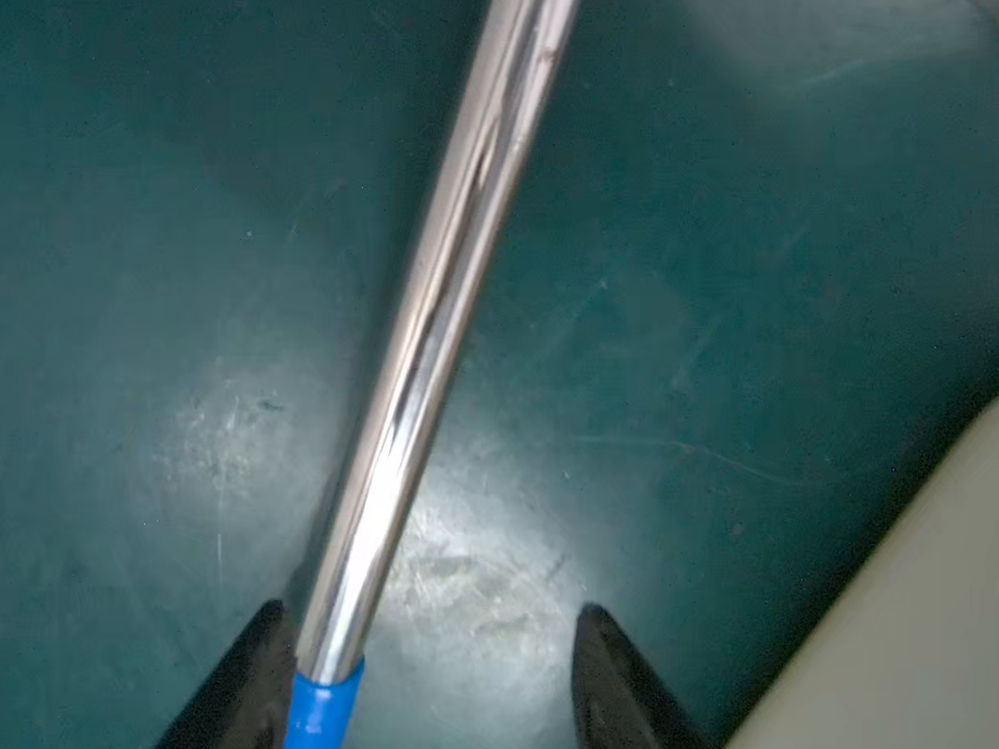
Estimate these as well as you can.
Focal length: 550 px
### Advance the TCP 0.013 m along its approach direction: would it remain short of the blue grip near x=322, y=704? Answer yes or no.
yes

